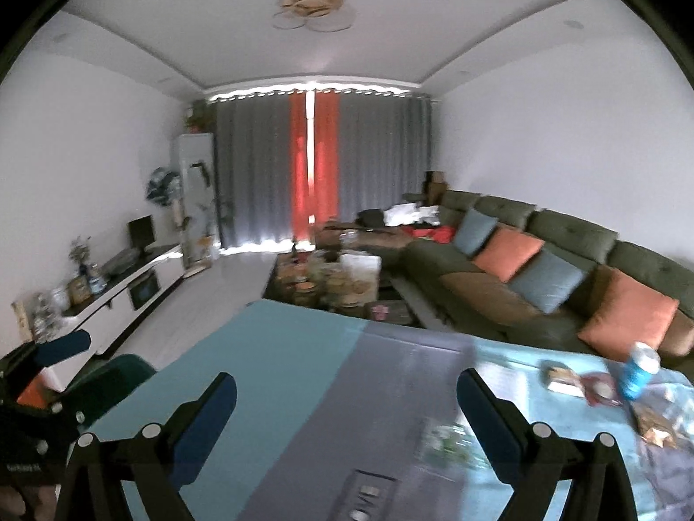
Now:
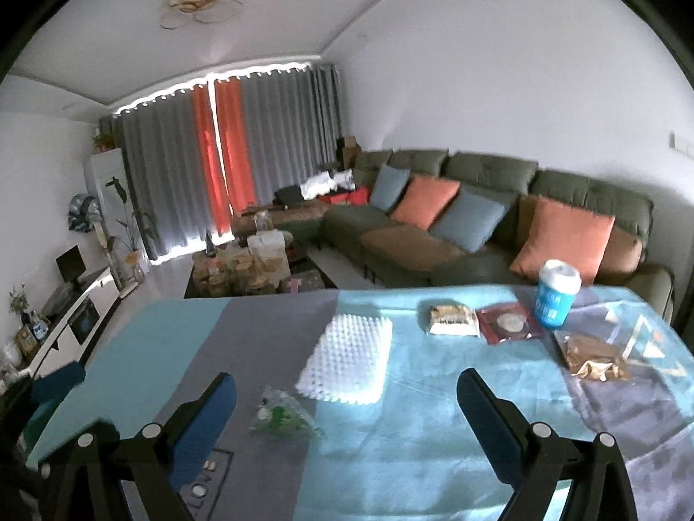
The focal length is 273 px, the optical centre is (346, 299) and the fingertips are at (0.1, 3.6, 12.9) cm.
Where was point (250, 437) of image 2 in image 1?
[414, 465]
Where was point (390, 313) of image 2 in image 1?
[518, 367]
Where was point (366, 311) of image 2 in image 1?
[499, 361]
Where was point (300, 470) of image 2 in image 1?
[460, 497]
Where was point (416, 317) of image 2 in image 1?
[537, 373]
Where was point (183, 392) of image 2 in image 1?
[330, 408]
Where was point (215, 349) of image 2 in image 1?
[360, 371]
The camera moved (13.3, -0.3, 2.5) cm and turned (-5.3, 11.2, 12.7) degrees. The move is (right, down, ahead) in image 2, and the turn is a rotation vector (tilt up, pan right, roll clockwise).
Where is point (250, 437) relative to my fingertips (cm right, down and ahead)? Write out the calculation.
In image 1: (414, 465)
Lens distortion: too large to triangulate
Depth ≈ 20.8 cm
Right of the camera ≈ -8.5 cm
Down from the camera ≈ 12.2 cm
Offset = (right, down, depth) − fingertips = (-8.5, 12.2, 20.8) − (0.1, 3.6, 12.9) = (-8.6, 8.6, 7.9) cm
If I closed now, would that point be between the fingertips? no
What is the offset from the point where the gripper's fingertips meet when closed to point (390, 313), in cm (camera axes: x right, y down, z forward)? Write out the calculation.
In image 1: (518, 367)
Lens distortion: too large to triangulate
Depth ≈ 34.7 cm
Right of the camera = (x − centre x) × depth ÷ focal length = (390 − 346) × 34.7 ÷ 273 = 5.6 cm
Down from the camera = (y − centre y) × depth ÷ focal length = (313 − 299) × 34.7 ÷ 273 = 1.8 cm
Offset = (right, down, depth) − fingertips = (5.6, 1.8, 34.7) − (0.1, 3.6, 12.9) = (5.5, -1.8, 21.8) cm
If I closed now, would that point be between the fingertips? no
